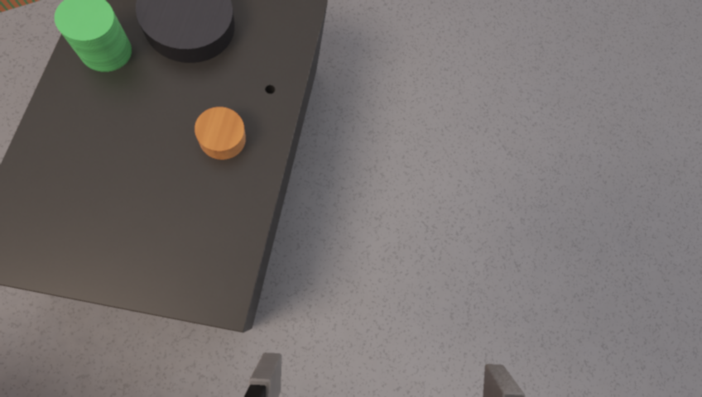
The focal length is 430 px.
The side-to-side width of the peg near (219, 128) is 2.4cm.
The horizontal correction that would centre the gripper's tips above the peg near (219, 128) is 13.0cm.
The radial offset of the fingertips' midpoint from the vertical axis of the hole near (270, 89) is 15.0cm.
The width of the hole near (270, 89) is 0.6cm.
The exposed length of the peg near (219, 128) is 1.3cm.
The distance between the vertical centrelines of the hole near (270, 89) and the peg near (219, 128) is 3.9cm.
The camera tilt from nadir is 18 degrees.
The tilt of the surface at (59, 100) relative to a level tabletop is 0 degrees.
